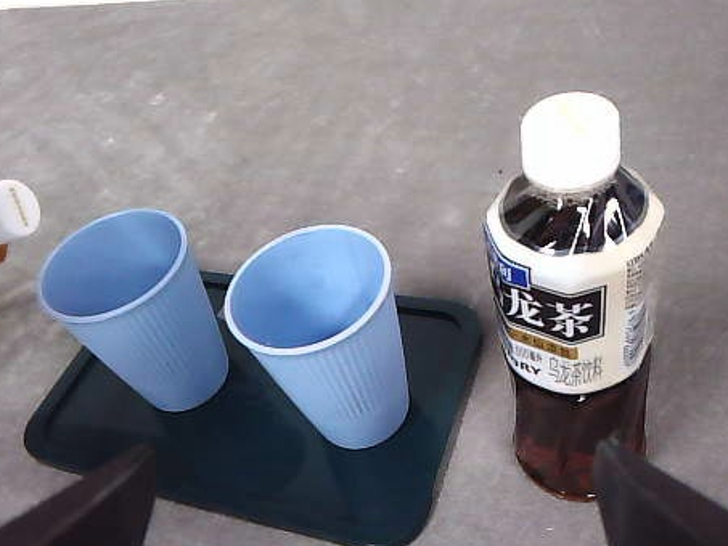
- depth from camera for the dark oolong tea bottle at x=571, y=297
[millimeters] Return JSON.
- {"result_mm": 244}
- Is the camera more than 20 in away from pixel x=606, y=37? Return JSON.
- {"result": true}
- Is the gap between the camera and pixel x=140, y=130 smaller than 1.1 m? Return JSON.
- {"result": true}
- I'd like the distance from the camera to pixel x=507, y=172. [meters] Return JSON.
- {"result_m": 0.528}
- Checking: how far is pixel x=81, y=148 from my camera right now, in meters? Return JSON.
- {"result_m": 0.676}
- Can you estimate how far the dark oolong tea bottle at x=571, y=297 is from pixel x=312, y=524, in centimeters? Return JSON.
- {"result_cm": 20.0}
